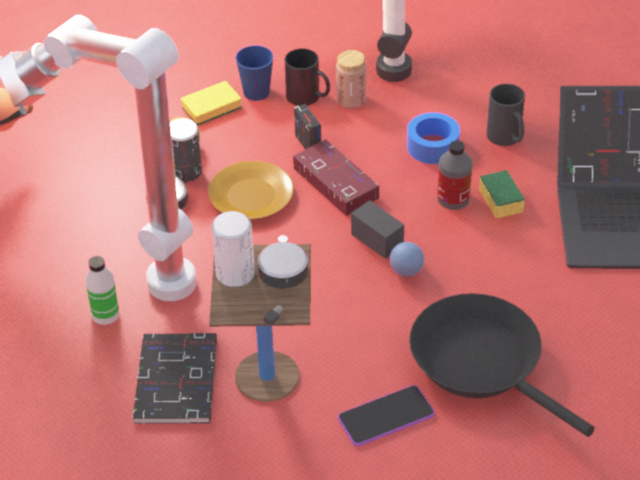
what is distance between the can at (x=186, y=150) and pixel (x=45, y=197)
(Unit: metres) 0.31
Tell me how far into the scene the pan at (x=482, y=350) sits, measured from the camera. (Unit: metres) 2.75
How far would I have to move to get from the mug at (x=303, y=77) to the jar at (x=351, y=79) in a straight line? (Unit: metres) 0.10
Compute the depth of the can at (x=186, y=150) in camera coordinates. (Unit: metres) 3.03
In terms of distance to the camera, which is greater: pixel (x=450, y=366) or the mug at (x=303, y=77)? mug at (x=303, y=77)
Need depth of the jar at (x=351, y=79) from the camera. (Unit: metres) 3.19
